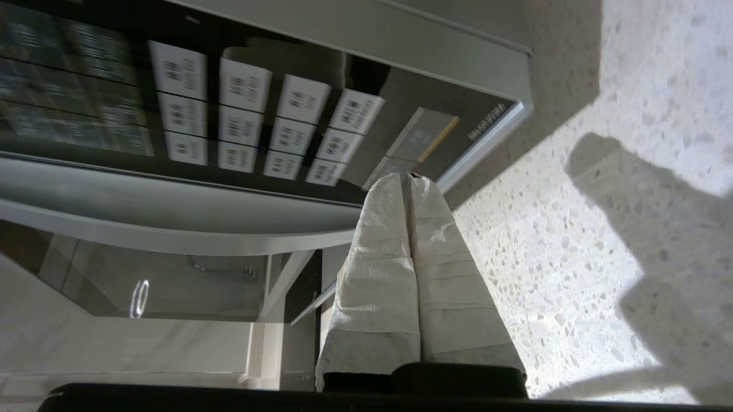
Query: How far is the button panel located at (256, 119) to the point at (517, 205) (millimetres)? Just the number.
Result: 126
Query: What's nearer the camera in this picture, the point at (517, 205) or the point at (648, 109)?
Result: point at (648, 109)
Query: Is the point at (693, 371) nearer to the point the photo was taken from than the button panel located at (256, 119)?
Result: Yes
Query: Give me the range from the camera to the point at (40, 329). Report lengths in millimetres. Just the number.
Result: 1019
Query: Could you check if the point at (201, 48) is closer to the camera than 50mm?
Result: No
Query: Measure the straight-line distance from the point at (639, 55) to the point at (648, 109). Report lengths in millimetres. Just the number.
Result: 21
